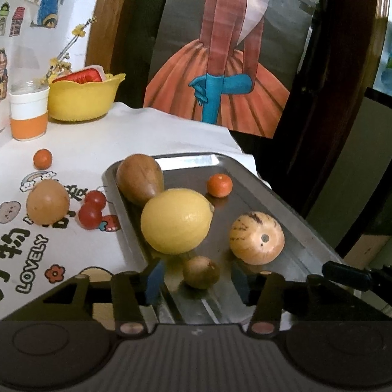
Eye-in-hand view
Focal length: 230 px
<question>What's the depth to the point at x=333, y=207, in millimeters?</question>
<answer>approximately 740 mm</answer>
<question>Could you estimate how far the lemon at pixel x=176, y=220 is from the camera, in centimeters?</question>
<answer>approximately 17.4 cm</answer>
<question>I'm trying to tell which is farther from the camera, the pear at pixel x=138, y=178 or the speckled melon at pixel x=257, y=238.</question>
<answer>the pear</answer>
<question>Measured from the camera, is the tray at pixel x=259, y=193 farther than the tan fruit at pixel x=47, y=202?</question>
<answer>yes</answer>
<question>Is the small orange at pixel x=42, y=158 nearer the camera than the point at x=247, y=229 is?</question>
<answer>no</answer>
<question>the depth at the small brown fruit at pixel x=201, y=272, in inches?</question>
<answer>approximately 6.3 in</answer>
